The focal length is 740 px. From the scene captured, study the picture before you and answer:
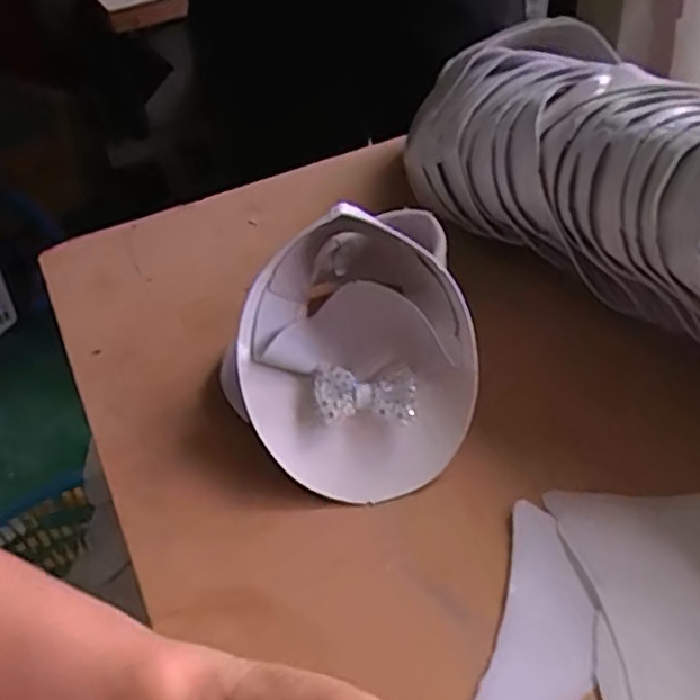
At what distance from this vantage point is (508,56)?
0.505 m

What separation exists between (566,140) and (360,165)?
24.6 centimetres

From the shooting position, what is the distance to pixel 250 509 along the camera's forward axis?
391mm

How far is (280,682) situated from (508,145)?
0.372 meters

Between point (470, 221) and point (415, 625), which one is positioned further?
point (470, 221)

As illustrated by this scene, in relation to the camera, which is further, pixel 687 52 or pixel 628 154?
pixel 687 52

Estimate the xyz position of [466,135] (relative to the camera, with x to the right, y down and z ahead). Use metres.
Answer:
(0.079, -0.145, 0.499)

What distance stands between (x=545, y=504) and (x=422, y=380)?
9.2cm

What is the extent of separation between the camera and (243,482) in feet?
1.319

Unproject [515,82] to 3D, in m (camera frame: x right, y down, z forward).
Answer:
(0.113, -0.181, 0.500)

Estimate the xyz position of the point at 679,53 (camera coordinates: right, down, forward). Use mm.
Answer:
(245, -221, 548)

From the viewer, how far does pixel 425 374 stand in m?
0.410

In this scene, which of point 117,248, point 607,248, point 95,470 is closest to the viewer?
point 607,248

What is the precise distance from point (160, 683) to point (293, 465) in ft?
0.594

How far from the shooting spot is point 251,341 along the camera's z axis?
0.412m

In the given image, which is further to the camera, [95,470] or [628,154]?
[95,470]

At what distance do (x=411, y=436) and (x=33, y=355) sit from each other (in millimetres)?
1482

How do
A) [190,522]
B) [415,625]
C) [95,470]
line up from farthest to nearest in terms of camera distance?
[95,470] → [190,522] → [415,625]

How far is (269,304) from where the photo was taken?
0.424 m

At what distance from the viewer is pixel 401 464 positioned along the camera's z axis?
391 mm

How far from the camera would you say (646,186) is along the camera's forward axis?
1.297ft

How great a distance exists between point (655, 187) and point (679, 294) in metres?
0.058

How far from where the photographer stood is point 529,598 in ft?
1.106
